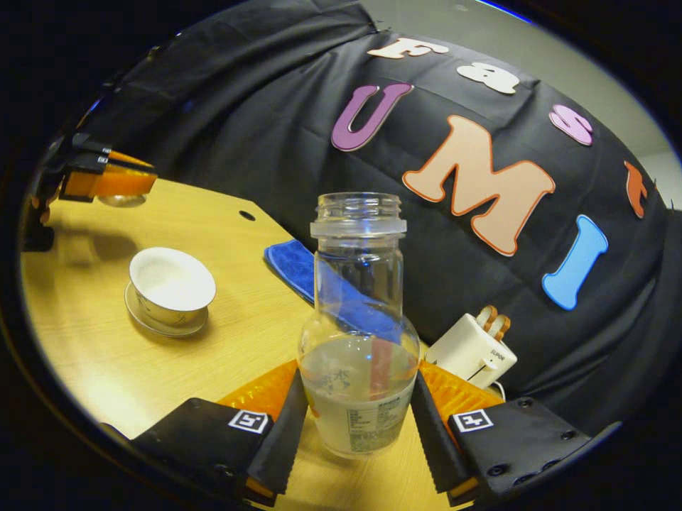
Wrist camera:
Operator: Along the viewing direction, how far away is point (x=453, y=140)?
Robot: 48.9cm
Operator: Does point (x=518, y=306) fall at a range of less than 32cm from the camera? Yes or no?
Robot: no
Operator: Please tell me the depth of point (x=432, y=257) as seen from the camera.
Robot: 52.5cm
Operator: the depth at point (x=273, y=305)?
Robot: 34.9cm
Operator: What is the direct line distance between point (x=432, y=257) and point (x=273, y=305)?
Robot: 38.8cm
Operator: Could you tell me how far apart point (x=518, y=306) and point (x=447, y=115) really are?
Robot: 63.8cm
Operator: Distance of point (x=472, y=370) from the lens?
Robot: 28.1cm
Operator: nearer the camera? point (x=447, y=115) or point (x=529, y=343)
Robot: point (x=529, y=343)
